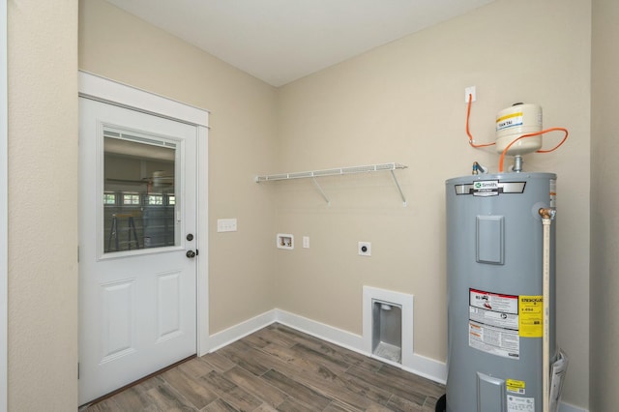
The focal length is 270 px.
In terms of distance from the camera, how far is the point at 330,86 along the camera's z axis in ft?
8.74

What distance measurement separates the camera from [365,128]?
243 cm

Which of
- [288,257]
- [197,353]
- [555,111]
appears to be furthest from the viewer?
[288,257]

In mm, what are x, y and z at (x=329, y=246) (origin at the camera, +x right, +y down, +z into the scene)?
(195, 394, 2676)

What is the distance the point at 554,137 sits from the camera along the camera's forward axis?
1649 millimetres

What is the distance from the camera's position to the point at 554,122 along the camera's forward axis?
1.65 metres

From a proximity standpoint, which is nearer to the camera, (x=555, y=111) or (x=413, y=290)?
(x=555, y=111)

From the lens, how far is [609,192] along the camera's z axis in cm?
132

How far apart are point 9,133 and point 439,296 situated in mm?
2679

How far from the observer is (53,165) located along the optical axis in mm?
1378

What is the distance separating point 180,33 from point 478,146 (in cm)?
242

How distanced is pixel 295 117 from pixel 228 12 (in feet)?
3.85

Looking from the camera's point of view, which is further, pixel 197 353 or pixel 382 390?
pixel 197 353

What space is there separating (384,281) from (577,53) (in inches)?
76.4

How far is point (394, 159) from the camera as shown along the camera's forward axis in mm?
2266

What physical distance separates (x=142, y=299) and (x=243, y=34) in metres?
2.22

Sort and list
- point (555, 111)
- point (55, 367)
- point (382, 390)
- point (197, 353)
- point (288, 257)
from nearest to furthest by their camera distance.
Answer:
point (55, 367) → point (555, 111) → point (382, 390) → point (197, 353) → point (288, 257)

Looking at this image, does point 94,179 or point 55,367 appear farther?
point 94,179

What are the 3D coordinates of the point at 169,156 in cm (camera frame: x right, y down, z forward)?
(-115, -41, 223)

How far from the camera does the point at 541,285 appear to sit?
1.31 m

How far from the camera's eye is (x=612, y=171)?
4.22 feet

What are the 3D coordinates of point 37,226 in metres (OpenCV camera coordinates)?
(-1.32, 0.10, 1.32)

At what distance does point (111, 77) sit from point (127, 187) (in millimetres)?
752
